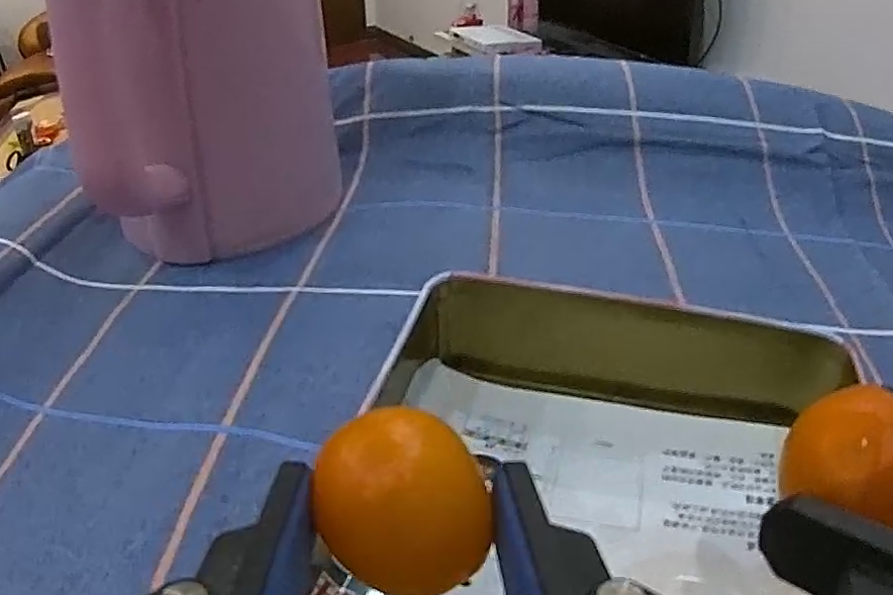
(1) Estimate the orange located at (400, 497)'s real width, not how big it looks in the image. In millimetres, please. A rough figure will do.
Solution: approximately 32 mm
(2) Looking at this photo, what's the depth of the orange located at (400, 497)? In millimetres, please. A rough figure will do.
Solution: approximately 106 mm
